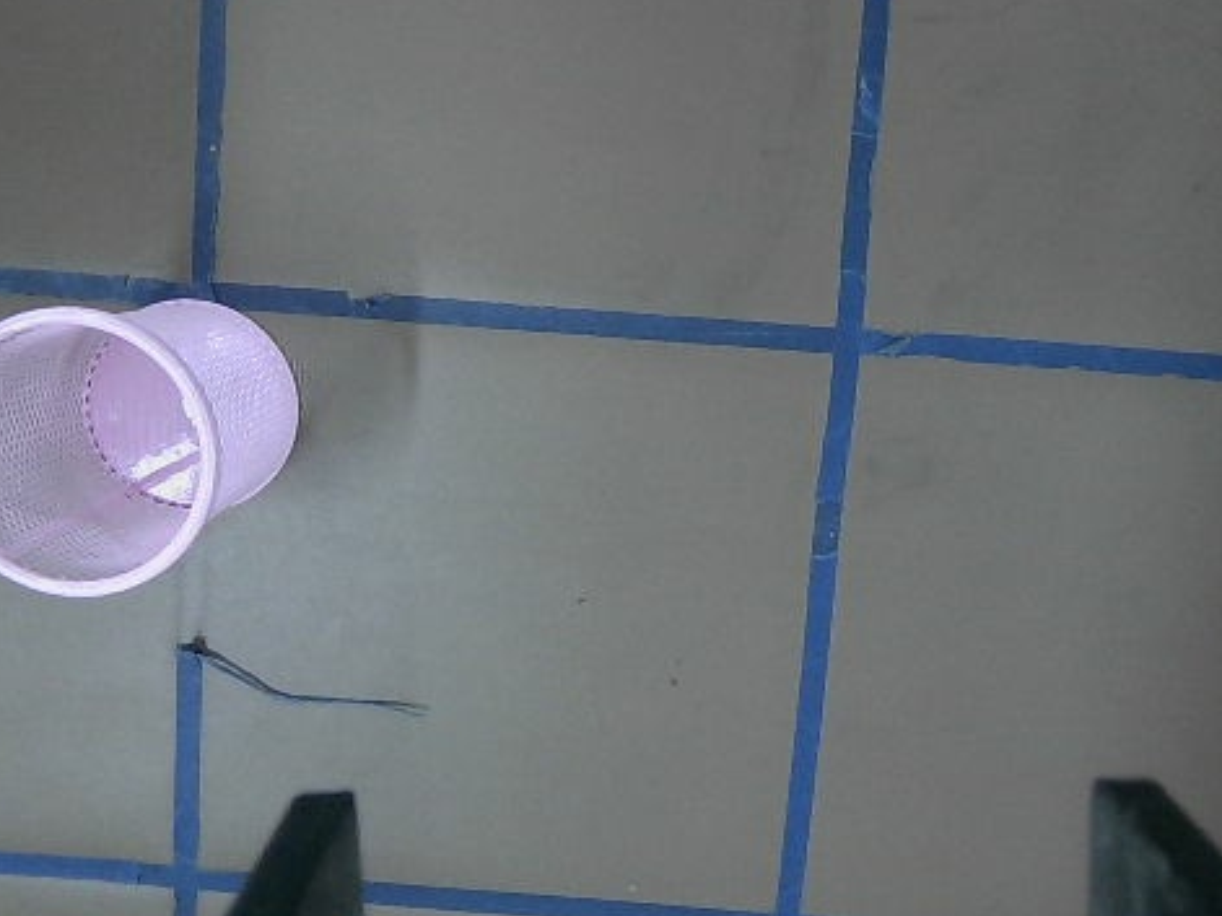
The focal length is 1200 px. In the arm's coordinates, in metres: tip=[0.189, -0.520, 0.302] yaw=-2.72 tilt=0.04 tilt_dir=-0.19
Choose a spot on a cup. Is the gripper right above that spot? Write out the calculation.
Cup: pixel (105, 445)
Spot straight below the gripper: (686, 472)
Error right in the picture ≈ -0.222 m
Error up in the picture ≈ 0.014 m
Picture right, in the arm's axes = (cos(yaw), sin(yaw)) = (cos(-2.72), sin(-2.72)) = (-0.912, -0.409)
Picture up, in the arm's axes = (-sin(yaw), cos(yaw)) = (0.409, -0.912)
Move = error right × picture right + error up × picture up = -0.222 × (-0.912, -0.409) + 0.014 × (0.409, -0.912) = (0.208, 0.078) m
Goal = tip + move = (0.189, -0.520) + (0.208, 0.078) = (0.397, -0.442) m
Length of the move = √(0.208² + 0.078²) = 0.222 m
Lined up (within 0.02 m)? 0.222 ≥ 0.02, so no
